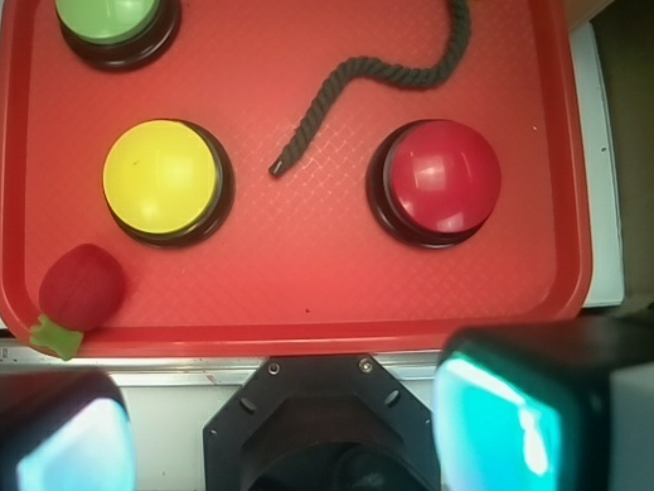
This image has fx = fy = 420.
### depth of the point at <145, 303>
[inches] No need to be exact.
11in

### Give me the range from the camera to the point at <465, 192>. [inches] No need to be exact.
10in

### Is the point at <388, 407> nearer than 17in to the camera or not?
Yes

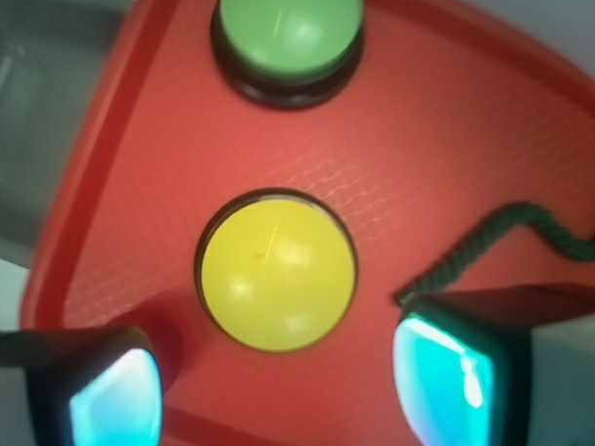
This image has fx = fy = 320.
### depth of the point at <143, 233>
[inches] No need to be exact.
7in

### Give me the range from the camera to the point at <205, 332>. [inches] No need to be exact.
7in

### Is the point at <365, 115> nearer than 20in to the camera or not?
Yes

